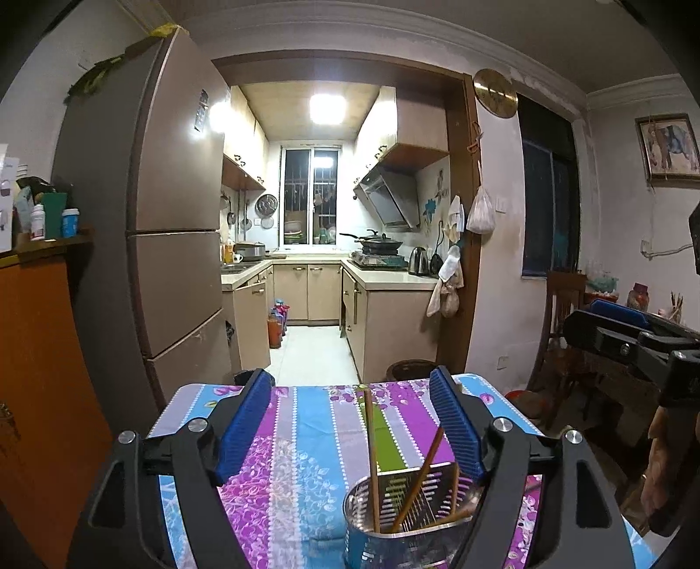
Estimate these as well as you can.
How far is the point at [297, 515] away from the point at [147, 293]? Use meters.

approx. 0.651 meters

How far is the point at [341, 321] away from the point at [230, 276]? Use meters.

approx. 1.470 meters

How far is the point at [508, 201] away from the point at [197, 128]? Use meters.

approx. 1.591 meters

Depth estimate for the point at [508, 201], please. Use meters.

approx. 1.304 meters

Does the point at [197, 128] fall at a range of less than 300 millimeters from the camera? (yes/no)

no

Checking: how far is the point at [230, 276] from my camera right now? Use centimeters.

approx. 181.4 centimeters

